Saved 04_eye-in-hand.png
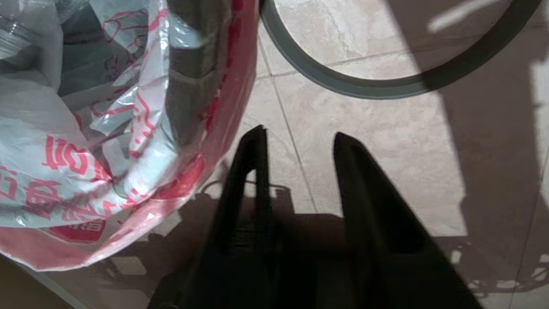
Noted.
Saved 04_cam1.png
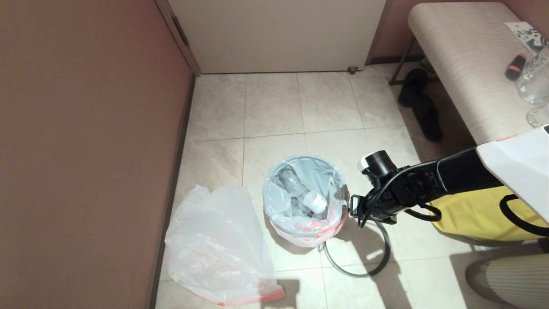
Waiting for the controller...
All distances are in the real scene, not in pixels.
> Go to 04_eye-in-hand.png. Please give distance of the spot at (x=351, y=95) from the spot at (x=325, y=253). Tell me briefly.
32.6 cm
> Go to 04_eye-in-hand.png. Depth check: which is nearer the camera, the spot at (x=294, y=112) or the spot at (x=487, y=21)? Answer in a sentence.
The spot at (x=487, y=21) is closest.
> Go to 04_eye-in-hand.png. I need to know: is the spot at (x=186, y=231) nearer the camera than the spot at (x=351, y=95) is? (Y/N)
N
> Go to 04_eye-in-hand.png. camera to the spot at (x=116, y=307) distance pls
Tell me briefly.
Roughly 92.8 cm from the viewpoint.
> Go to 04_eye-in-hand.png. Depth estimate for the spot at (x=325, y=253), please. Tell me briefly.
Somewhere near 63.1 cm.
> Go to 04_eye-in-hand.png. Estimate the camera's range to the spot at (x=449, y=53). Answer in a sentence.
It's about 38.0 cm away.
